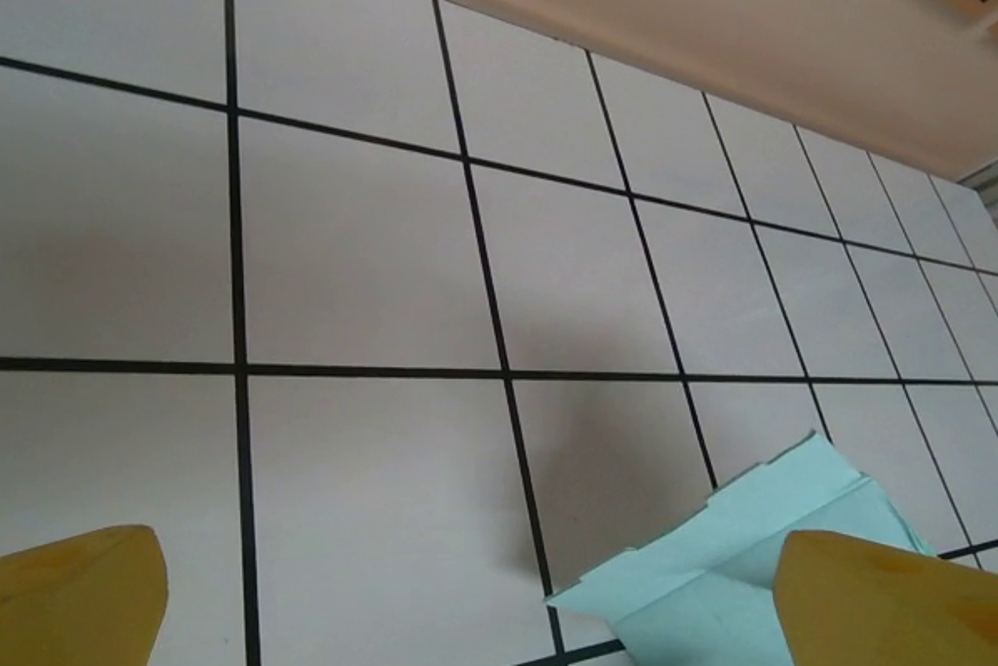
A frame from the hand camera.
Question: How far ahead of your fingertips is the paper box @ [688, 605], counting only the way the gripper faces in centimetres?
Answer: 8.5 cm

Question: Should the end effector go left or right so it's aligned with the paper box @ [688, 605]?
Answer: right

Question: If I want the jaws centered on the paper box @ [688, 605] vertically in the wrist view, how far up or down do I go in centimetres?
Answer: 10.9 cm down

